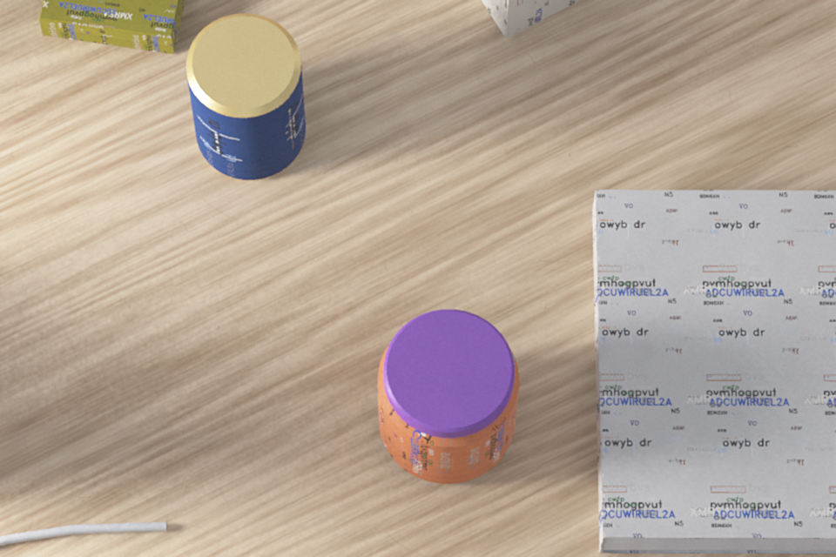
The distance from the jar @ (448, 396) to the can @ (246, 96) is 0.24 m.
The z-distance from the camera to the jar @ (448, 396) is 1.92 m.
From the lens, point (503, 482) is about 2.01 m away.
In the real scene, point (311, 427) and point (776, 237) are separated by 0.33 m, point to point.
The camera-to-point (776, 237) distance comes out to 2.03 m.
